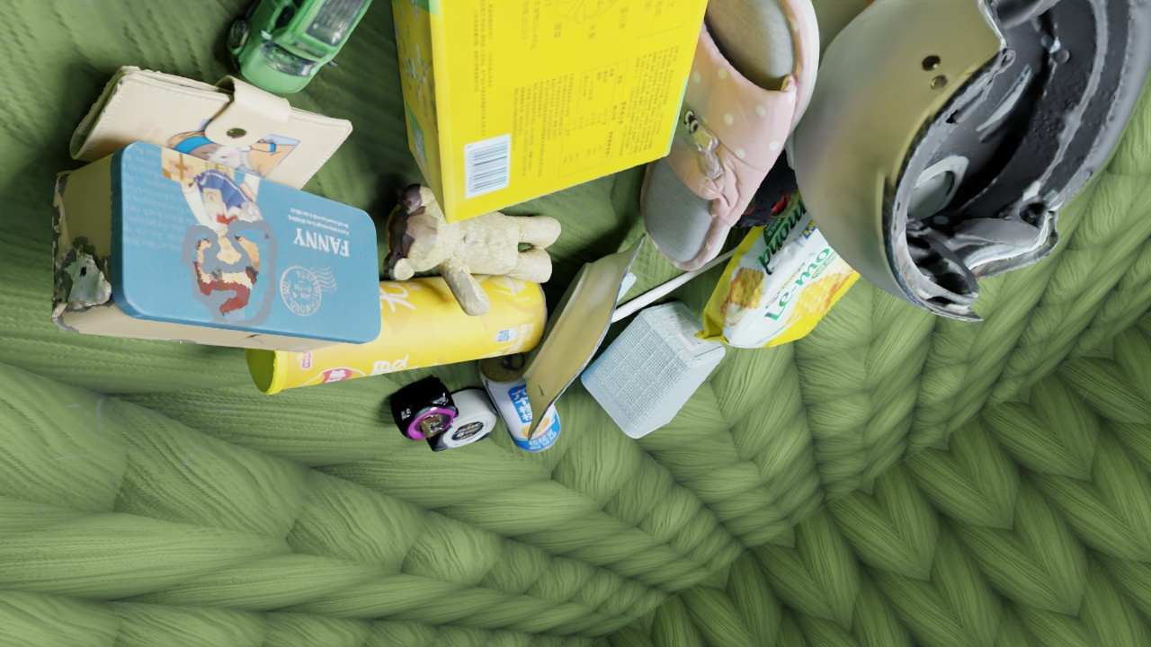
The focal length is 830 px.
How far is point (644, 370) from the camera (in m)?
0.802
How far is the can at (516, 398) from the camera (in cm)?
79.4
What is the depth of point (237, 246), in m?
0.423
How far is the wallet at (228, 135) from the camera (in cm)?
42.0
